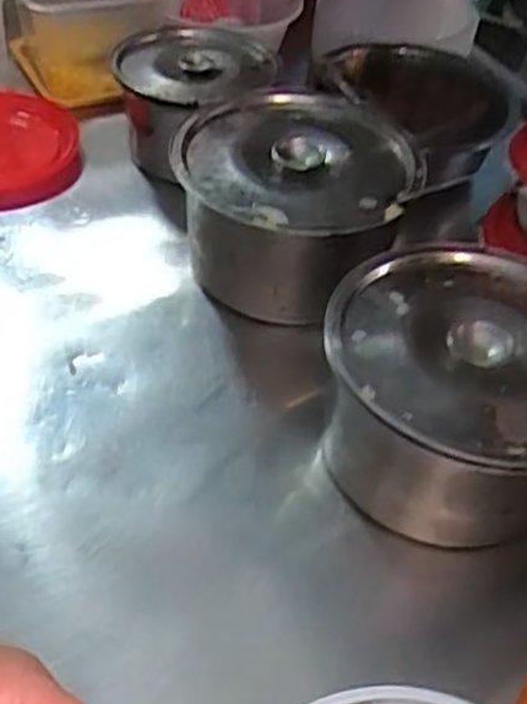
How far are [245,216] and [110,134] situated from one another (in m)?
0.381

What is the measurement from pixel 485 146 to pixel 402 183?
0.562 ft

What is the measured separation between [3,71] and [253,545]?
723 mm

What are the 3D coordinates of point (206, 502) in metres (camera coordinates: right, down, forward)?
(-0.039, 0.102, 0.548)

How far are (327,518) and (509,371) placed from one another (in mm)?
154

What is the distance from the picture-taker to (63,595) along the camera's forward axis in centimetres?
49.2

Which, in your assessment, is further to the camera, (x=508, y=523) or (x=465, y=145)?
(x=465, y=145)

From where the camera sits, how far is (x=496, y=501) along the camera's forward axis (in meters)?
0.499

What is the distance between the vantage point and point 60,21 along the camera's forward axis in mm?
912

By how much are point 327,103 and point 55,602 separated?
480mm

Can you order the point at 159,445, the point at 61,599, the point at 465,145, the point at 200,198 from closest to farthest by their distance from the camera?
the point at 61,599 → the point at 159,445 → the point at 200,198 → the point at 465,145

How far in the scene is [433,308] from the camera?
55.3cm

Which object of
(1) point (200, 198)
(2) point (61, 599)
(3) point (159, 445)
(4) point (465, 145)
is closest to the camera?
(2) point (61, 599)

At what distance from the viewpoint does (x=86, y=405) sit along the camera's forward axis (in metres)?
0.609

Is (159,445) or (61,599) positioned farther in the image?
(159,445)

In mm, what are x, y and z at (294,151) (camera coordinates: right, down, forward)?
(24, -154, 658)

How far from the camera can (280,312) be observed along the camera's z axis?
670mm

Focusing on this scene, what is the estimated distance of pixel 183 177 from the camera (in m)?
0.644

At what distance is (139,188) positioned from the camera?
0.833 meters

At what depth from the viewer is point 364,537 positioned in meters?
0.552

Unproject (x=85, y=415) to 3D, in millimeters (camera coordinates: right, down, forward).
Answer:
(-132, 47, 600)

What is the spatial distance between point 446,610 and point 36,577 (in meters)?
0.268
